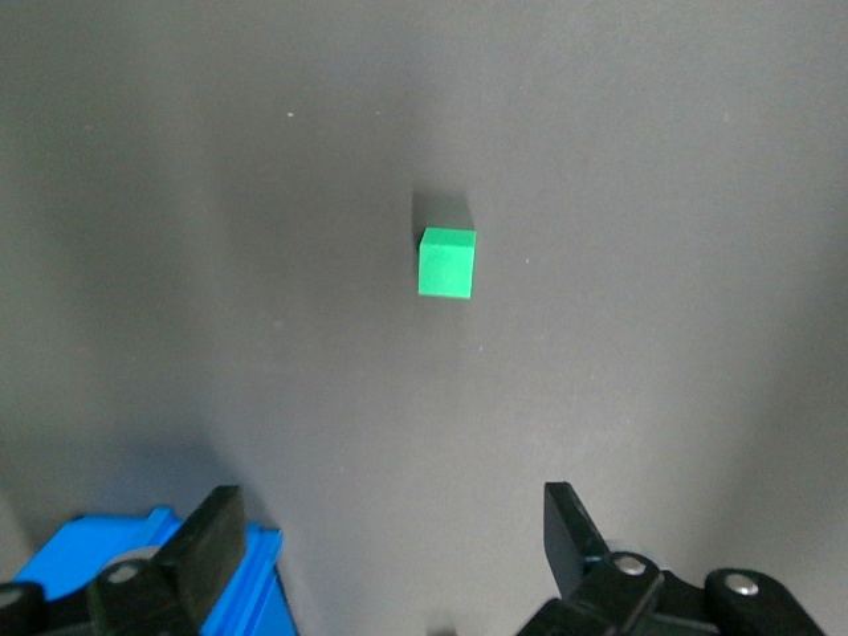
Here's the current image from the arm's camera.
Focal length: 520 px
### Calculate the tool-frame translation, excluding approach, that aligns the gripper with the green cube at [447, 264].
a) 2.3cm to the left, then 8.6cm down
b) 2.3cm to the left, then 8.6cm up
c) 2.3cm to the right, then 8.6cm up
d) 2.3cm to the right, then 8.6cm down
c) 2.3cm to the right, then 8.6cm up

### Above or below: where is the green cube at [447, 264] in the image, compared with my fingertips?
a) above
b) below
a) above

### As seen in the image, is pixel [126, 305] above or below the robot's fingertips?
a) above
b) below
a) above

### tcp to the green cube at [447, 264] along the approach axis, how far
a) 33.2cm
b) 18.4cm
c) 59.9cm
b) 18.4cm

